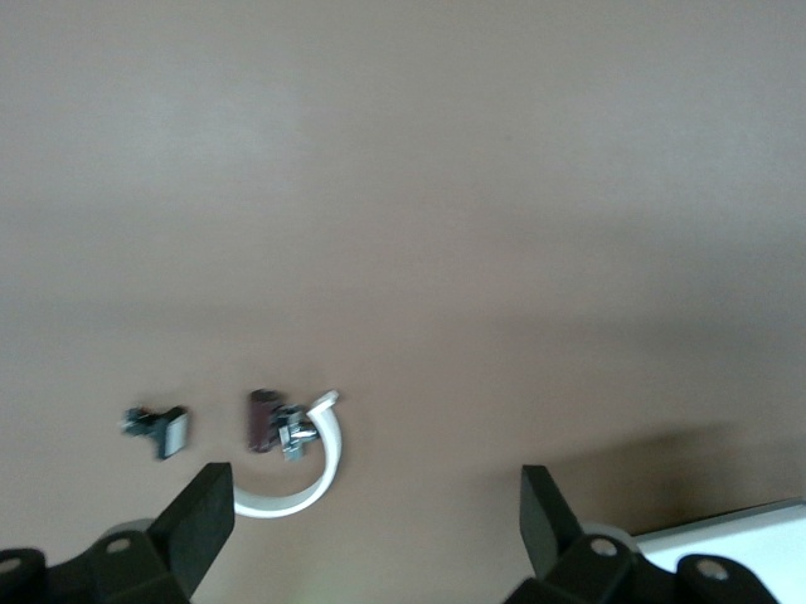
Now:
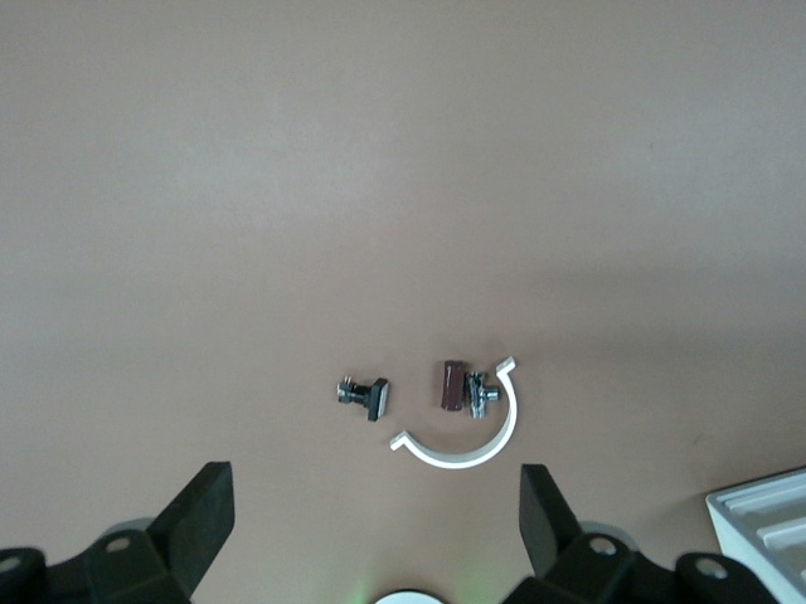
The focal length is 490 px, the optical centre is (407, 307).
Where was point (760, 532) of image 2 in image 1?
out of view
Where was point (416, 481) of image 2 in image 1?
hidden
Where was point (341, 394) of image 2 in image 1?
[129, 424]
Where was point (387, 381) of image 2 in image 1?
[186, 410]
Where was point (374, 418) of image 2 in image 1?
[164, 456]
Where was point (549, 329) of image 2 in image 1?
[381, 358]
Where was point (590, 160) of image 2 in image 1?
[431, 150]
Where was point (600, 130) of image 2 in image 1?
[444, 111]
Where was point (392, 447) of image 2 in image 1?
hidden
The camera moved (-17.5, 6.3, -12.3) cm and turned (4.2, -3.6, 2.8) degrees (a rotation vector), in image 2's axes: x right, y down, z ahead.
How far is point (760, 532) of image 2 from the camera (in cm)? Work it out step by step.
Same point in image 1: out of view, so can't triangulate
Depth by eye ≈ 56.0 cm
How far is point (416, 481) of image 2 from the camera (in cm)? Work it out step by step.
Same point in image 1: hidden, so can't triangulate
Depth by eye ≈ 68.2 cm
